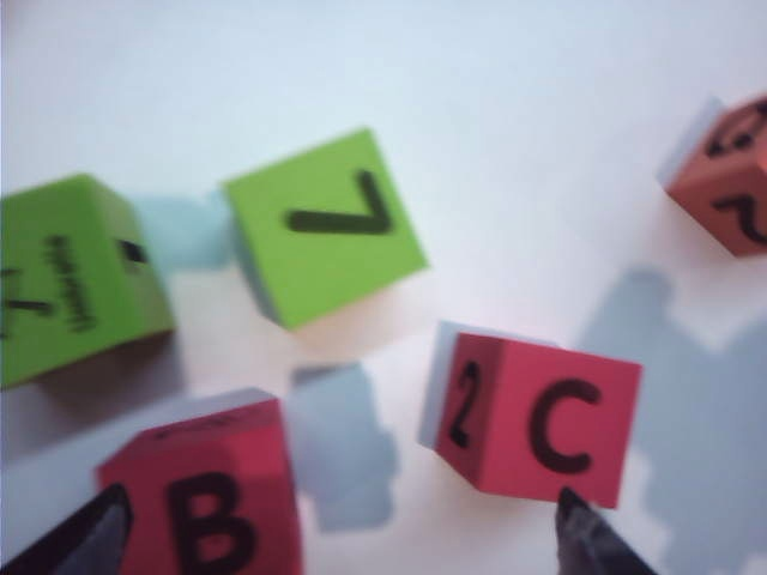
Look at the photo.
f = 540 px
To line the gripper up with the lime-green cube at (326, 228), it should move 12 mm left and 15 mm up.
The z-distance from the camera to the lime-green cube at (326, 228) is 166 mm.
